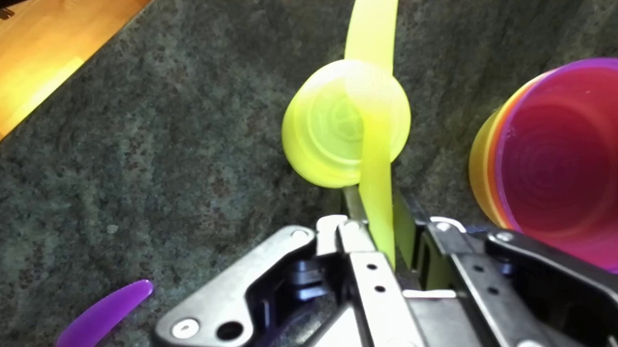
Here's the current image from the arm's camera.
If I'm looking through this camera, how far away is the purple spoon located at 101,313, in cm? around 25.0 centimetres
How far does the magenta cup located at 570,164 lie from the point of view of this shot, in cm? around 24.8 centimetres
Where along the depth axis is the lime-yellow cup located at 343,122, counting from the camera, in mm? around 175 millimetres
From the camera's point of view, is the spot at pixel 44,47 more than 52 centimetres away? yes
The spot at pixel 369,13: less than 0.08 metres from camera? no
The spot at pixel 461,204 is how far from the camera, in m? around 0.260 metres
